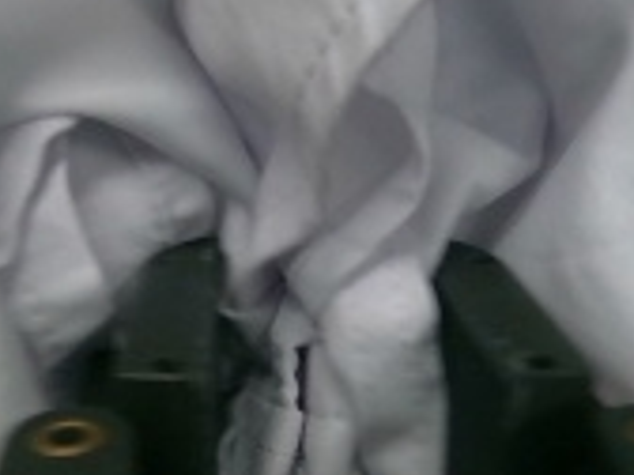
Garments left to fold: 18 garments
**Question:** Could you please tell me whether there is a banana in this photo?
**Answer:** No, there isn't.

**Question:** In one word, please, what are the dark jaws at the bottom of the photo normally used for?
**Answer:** Gripping

**Question:** How far is the white garment at (488, 92) from where the picture was taken? (in millimeters)
**Answer:** 102 millimetres

**Question:** Which has the larger depth value, the surface at (115, 469) or the surface at (356, 243)?
**Answer:** the surface at (356, 243)

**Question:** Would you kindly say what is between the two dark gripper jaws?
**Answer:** Pale, bunched-up fabric.

**Question:** Range to the surface at (484, 401)? (in millimeters)
**Answer:** 77 millimetres

**Question:** depth of the surface at (609, 148)
(in millimeters)
**Answer:** 92 millimetres

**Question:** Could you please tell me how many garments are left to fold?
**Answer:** There are 18 garments left to fold.

